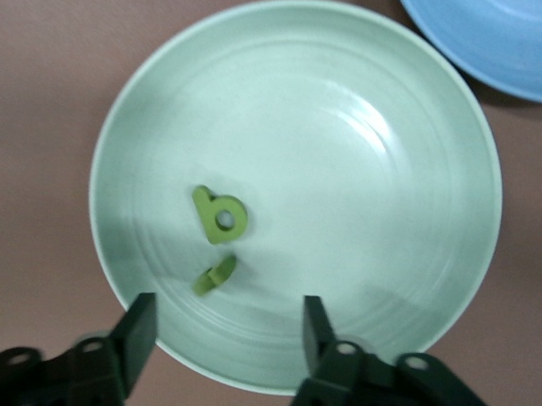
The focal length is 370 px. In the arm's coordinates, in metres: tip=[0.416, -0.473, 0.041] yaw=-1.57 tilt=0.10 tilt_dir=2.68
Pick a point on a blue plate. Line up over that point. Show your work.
Blue plate: at (481, 5)
Where the gripper would land: (237, 278)
Offset right in the picture ≈ 0.122 m
Offset up in the picture ≈ 0.142 m
Picture right, in the arm's axes = (cos(yaw), sin(yaw)) = (cos(-1.57), sin(-1.57)) = (0.001, -1.000)
Picture up, in the arm's axes = (-sin(yaw), cos(yaw)) = (1.000, 0.001)
Move = offset right × picture right + offset up × picture up = 0.122 × (0.001, -1.000) + 0.142 × (1.000, 0.001) = (0.142, -0.122) m
Goal = tip + move = (0.416, -0.473) + (0.142, -0.122) = (0.558, -0.595) m
Distance to move = √(0.142² + (-0.122)²) = 0.187 m
Lined up to begin with (within 0.02 m)? 0.187 ≥ 0.02, so no
